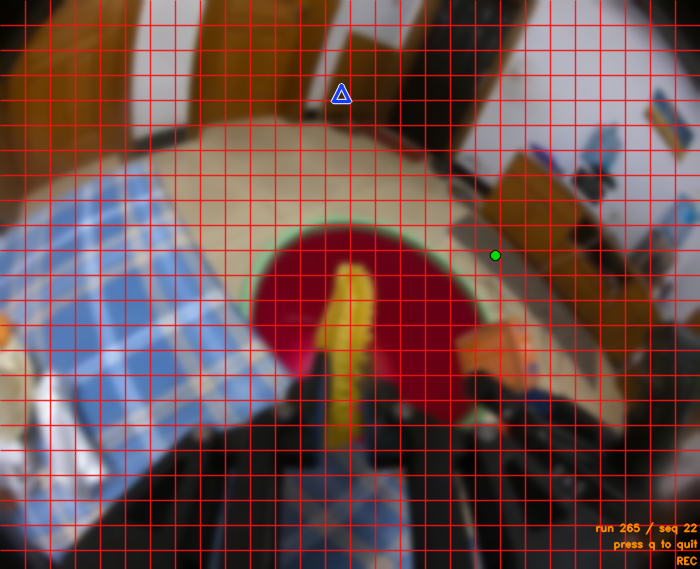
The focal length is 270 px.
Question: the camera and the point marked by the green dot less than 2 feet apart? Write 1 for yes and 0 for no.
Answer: 0

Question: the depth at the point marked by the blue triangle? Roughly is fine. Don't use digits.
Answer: Six feet

